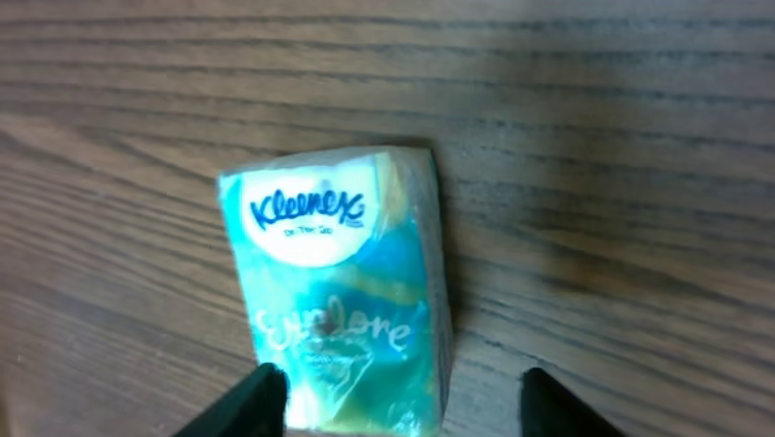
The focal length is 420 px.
forward gap from fingertips along the tool axis to the teal barcoded packet @ (331, 213) ... 18 millimeters
the teal barcoded packet @ (331, 213) lateral displacement from the jaws ... 19 millimeters to the left
Image vertical correction to aim the fingers at the teal barcoded packet @ (331, 213) ... up
